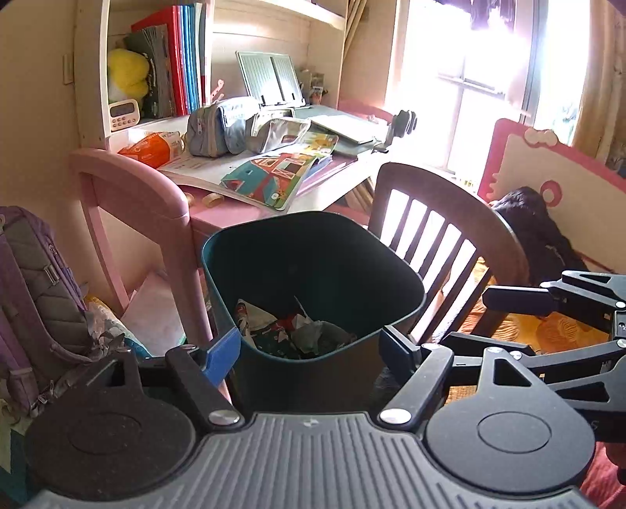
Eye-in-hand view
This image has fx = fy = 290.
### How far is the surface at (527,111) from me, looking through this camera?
963 mm

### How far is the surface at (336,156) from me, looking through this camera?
668 mm

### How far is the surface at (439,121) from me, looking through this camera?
2542 mm

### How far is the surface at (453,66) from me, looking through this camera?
2126 mm

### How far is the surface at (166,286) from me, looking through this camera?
887 mm

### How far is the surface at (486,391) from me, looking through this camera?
63 mm

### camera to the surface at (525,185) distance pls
962 mm

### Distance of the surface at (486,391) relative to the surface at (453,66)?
3121 mm

